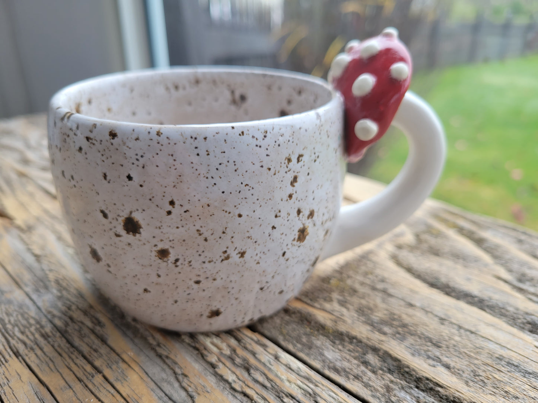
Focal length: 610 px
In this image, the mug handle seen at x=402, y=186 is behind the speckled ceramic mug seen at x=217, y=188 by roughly 0.047 m.
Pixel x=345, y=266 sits 0.235 m from the camera.
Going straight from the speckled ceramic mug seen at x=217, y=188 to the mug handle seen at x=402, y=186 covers 0.077 m.
